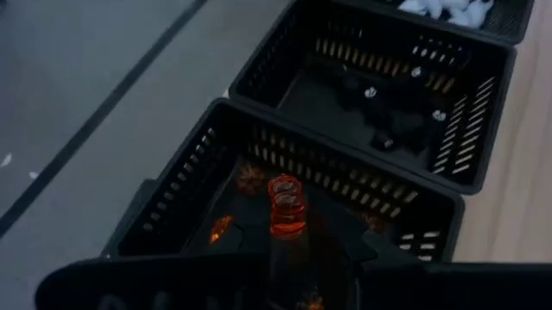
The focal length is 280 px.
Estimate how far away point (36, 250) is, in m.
0.20
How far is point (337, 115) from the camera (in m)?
0.22
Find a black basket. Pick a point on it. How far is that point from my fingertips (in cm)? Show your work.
Where the fingertips would meet: at (304, 206), depth: about 11.0 cm
Black basket: at (334, 37), depth: about 23.0 cm
Ahead = object depth - fingertip depth = 23.0 - 11.0 = 12.0 cm
Right of the fingertips: about 3.6 cm
Down from the fingertips: about -11.9 cm
Distance = sqrt(ahead^2 + right^2 + down^2) = sqrt(12.0^2 + 3.6^2 + (-11.9)^2) = 17.3 cm
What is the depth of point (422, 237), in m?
0.16
